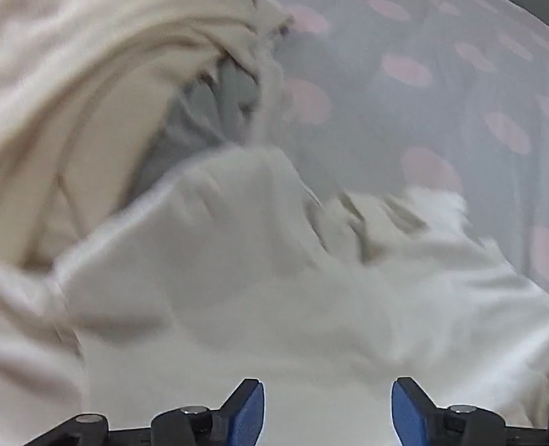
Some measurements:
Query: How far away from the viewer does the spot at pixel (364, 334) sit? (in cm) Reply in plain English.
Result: That's 31 centimeters.
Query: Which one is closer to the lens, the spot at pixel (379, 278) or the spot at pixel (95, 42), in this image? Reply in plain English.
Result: The spot at pixel (95, 42) is closer.
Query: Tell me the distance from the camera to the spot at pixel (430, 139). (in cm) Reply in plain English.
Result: Maybe 49 centimeters.
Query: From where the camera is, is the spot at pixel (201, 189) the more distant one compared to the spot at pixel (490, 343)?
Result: No
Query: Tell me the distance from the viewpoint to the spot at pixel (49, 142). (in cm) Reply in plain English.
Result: I'd say 23 centimeters.
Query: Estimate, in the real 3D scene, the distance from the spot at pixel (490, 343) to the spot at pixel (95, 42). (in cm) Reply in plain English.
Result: About 32 centimeters, straight-line.
